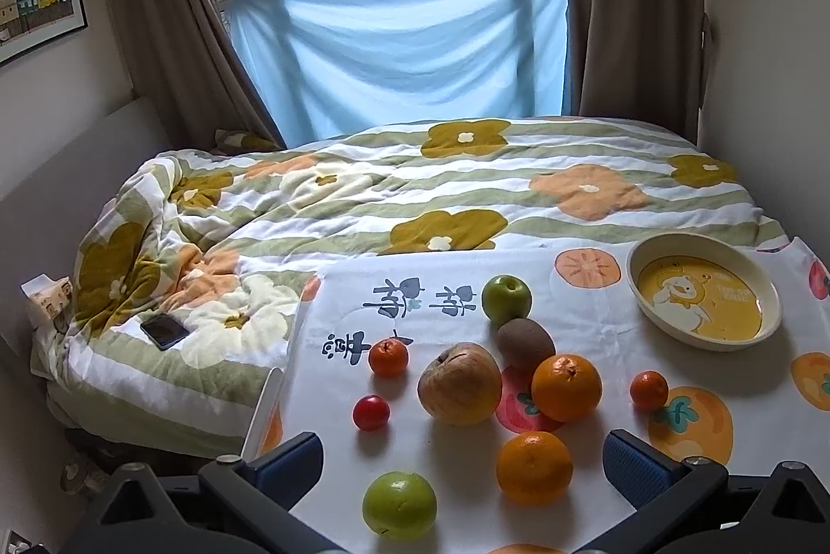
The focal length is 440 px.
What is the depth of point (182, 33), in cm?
110.5
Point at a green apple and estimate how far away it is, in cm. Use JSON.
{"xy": [399, 503], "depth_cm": 29.5}
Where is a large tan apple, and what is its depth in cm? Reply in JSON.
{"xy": [461, 386], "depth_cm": 34.1}
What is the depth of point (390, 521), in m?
0.290
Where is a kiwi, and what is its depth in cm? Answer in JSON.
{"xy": [523, 343], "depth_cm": 41.0}
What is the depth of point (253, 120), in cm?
149.2
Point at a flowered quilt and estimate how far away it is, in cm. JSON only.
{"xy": [217, 242], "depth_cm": 102.5}
